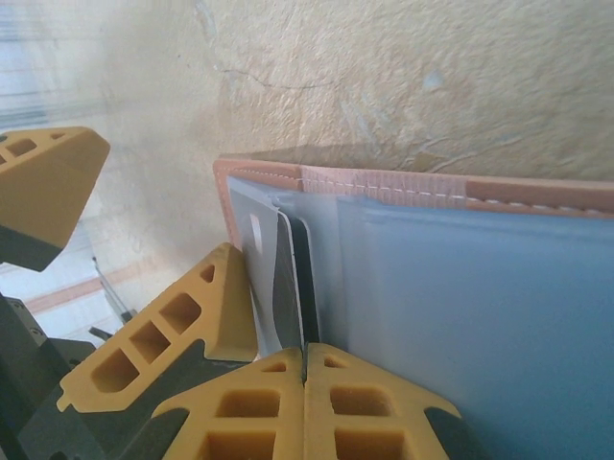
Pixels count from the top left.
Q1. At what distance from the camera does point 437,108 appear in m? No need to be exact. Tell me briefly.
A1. Maybe 0.07 meters.

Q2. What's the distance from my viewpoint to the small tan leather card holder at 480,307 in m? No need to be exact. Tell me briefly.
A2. About 0.06 meters.

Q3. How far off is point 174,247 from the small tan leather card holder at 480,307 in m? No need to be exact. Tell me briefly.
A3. It's about 0.19 meters.

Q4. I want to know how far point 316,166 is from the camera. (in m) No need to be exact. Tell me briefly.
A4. About 0.10 meters from the camera.

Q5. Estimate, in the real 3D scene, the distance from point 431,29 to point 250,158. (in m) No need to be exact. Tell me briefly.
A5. About 0.07 meters.

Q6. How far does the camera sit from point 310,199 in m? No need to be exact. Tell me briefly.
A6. That's 0.10 meters.

